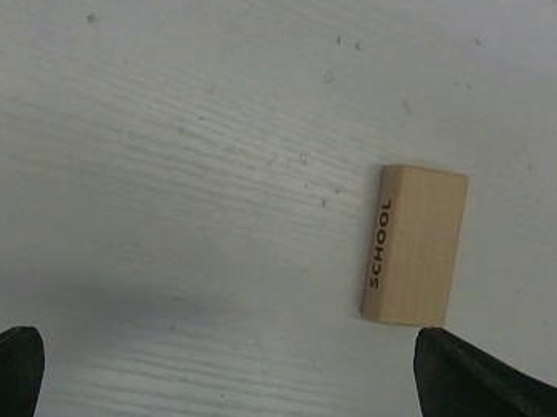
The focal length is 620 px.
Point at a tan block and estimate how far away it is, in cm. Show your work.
Location: (417, 221)
Edge pixels: (401, 323), (427, 167)
Size in the image = √((427 - 401)² + (323 - 167)²) = 158 px
Physical size ≈ 5.8 cm
Distance from the camera = focal length · physical size / size in the image = 620 · 5.8 / 158 = 22.8 cm
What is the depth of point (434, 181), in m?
0.230
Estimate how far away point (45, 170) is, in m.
0.200
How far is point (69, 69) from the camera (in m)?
0.198
